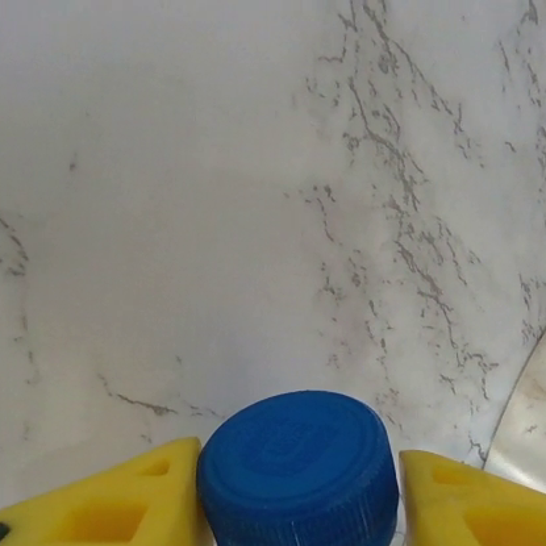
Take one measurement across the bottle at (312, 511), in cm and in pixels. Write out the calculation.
Physical span ~ 3.1 cm
Endpoints: (204, 511), (399, 511)
Apparent span = 399 - 204 = 195 px
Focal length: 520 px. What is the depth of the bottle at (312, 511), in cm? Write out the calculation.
Distance from the camera = focal length * physical span / apparent span = 520 * 3.1 / 195 = 8.3 cm
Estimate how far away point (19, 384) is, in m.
0.09
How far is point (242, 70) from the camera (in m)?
0.09
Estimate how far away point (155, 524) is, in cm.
6.5
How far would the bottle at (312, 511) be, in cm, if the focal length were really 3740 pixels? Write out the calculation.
Distance from the camera = focal length * physical span / apparent span = 3740 * 3.1 / 195 = 59.5 cm
